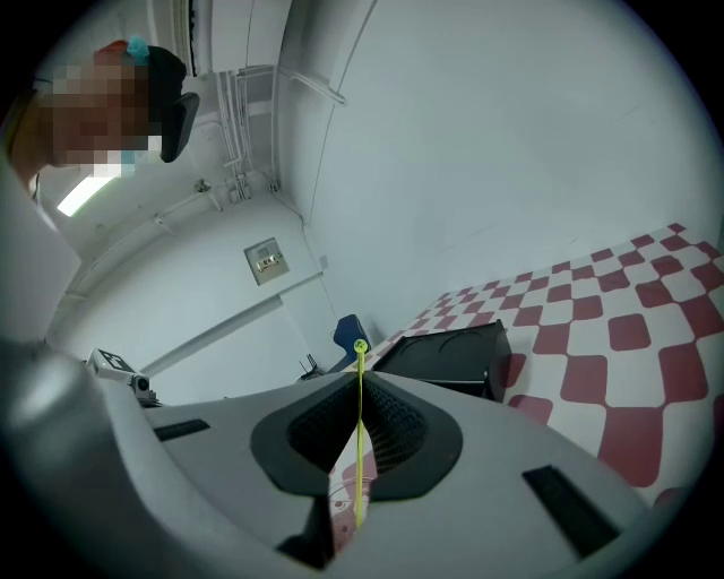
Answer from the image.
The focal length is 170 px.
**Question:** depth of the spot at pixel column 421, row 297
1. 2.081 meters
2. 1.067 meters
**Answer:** 2.

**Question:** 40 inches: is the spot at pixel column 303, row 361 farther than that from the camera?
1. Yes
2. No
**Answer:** 1.

